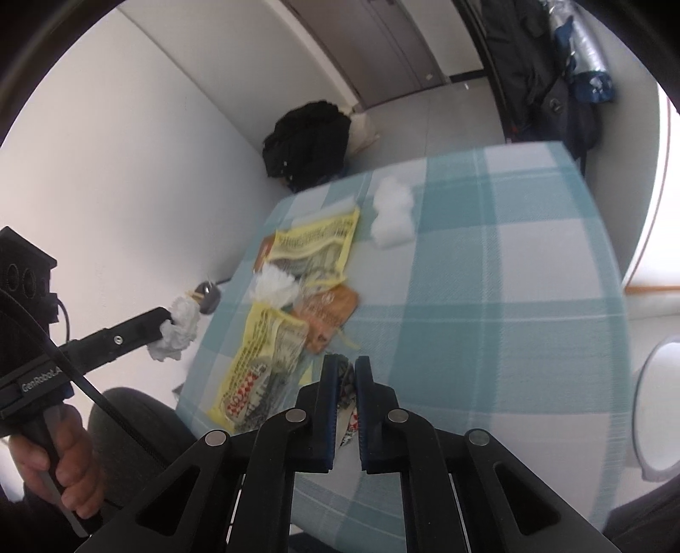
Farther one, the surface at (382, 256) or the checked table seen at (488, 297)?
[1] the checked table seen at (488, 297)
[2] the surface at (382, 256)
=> [2] the surface at (382, 256)
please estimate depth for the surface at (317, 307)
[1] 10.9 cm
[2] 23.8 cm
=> [2] 23.8 cm
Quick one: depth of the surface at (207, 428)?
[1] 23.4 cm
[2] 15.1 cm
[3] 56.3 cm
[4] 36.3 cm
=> [1] 23.4 cm
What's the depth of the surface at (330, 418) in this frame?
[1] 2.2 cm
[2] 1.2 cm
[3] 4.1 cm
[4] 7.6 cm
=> [4] 7.6 cm
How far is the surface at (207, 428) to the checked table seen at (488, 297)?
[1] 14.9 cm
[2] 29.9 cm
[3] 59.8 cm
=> [2] 29.9 cm
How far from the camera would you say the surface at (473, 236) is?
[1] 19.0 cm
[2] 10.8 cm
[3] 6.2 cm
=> [1] 19.0 cm
